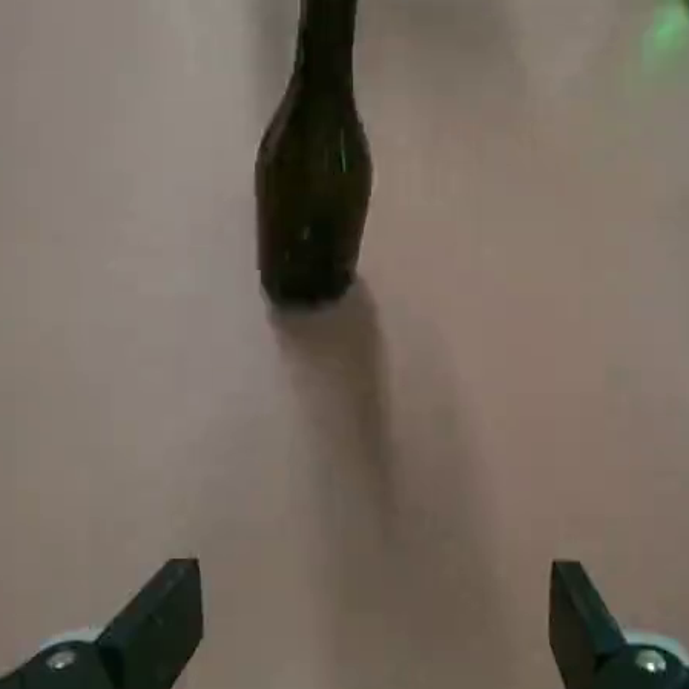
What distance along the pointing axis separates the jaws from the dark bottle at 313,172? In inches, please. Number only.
10.3
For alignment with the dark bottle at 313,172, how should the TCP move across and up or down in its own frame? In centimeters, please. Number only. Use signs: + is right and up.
[-6.1, 15.5]
